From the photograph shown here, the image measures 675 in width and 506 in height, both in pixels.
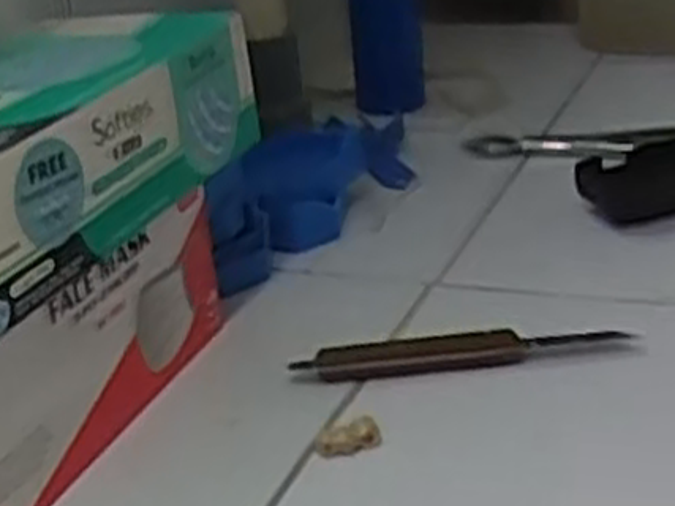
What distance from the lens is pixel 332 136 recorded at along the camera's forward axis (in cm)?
76.0

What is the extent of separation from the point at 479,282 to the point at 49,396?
238mm

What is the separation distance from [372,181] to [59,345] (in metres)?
0.317

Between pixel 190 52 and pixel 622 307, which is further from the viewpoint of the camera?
pixel 622 307

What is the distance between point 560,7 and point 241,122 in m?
0.848

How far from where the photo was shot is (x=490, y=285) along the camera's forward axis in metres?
0.612

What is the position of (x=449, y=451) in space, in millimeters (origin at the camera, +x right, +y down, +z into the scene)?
(52, 92, 566)

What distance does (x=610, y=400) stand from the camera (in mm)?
559

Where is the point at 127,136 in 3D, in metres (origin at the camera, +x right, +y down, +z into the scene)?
(-0.082, -0.045, 0.473)

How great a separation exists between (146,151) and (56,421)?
0.113m

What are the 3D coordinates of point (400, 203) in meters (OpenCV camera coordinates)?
(0.037, -0.029, 0.722)

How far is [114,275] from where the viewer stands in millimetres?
500

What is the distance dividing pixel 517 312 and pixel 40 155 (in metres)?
0.275

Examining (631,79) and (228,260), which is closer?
(228,260)

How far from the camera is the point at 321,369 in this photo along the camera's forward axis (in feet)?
1.773

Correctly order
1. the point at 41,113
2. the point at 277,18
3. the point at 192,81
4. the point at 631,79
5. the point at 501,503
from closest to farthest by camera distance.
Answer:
the point at 41,113 → the point at 192,81 → the point at 501,503 → the point at 277,18 → the point at 631,79

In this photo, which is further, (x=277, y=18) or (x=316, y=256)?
(x=277, y=18)

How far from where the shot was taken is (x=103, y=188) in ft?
1.522

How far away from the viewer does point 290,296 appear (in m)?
0.633

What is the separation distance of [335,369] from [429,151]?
0.924 feet

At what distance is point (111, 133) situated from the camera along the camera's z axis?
46.4 centimetres

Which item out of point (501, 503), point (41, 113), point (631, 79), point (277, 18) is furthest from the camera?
point (631, 79)

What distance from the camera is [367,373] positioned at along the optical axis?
1.776ft
